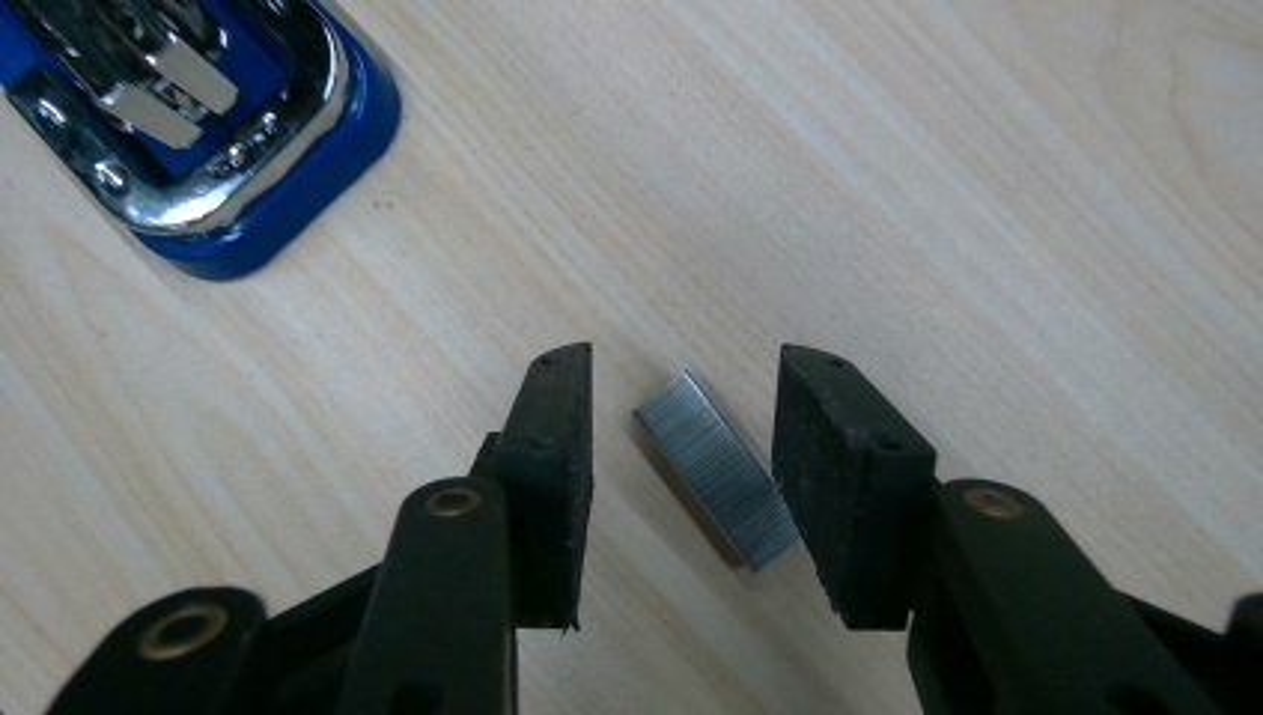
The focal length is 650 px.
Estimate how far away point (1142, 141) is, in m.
0.126
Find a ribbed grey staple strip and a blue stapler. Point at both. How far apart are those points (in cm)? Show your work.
Ribbed grey staple strip: at (713, 460), depth ≈ 11.5 cm
Blue stapler: at (212, 105), depth ≈ 10.3 cm
Offset in the image plane ≈ 10.0 cm
Depth offset = 11.5 - 10.3 = 1.2 cm
Straight-line distance = √(offset in the image plane² + depth offset²) = √(10.0² + 1.2²) = 10.1 cm
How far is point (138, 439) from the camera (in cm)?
12.8
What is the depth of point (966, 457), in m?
0.121
